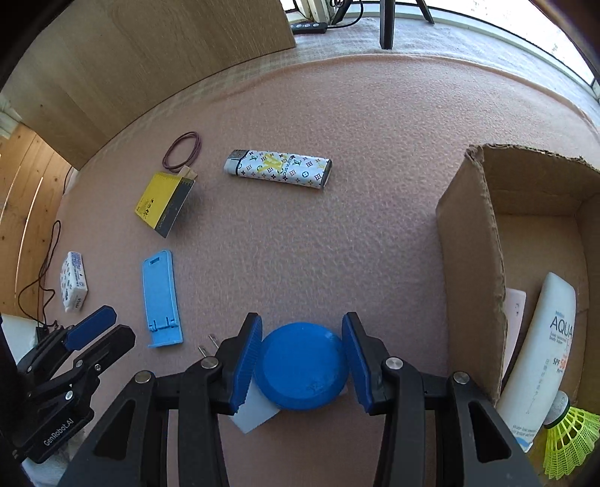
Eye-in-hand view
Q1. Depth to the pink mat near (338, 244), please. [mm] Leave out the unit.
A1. 138

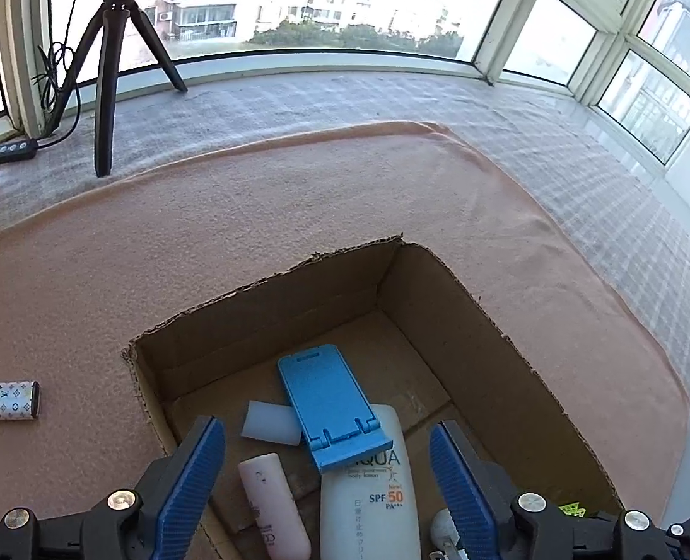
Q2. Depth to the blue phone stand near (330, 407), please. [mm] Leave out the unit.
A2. 185

